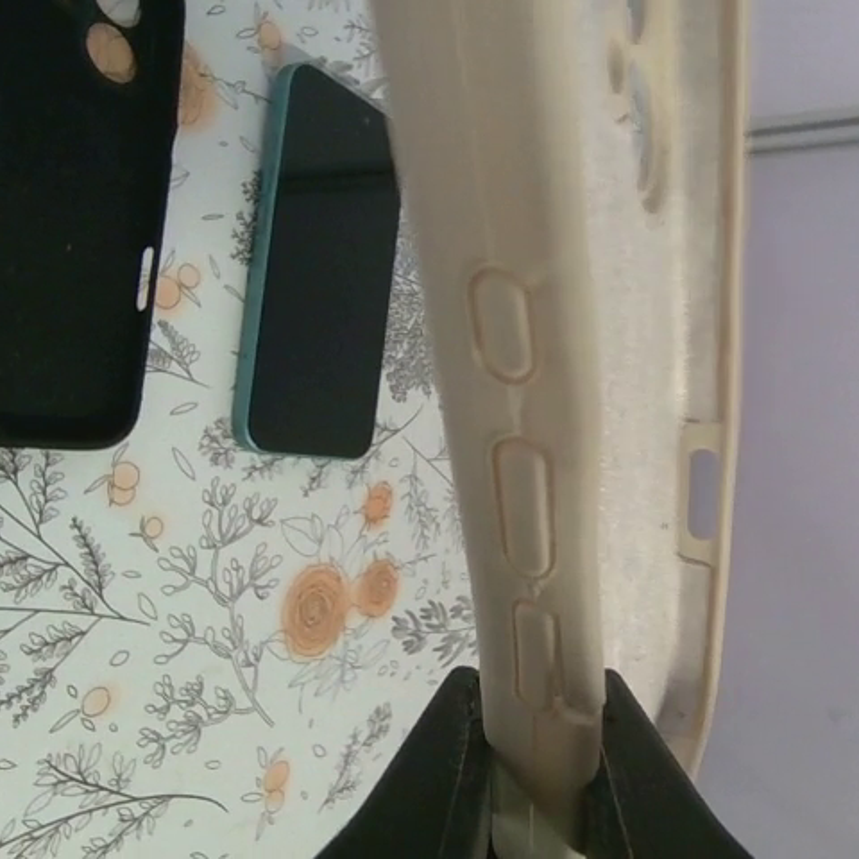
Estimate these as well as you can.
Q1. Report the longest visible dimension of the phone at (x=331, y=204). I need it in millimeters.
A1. 148

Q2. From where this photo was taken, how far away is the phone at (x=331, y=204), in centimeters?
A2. 30.5

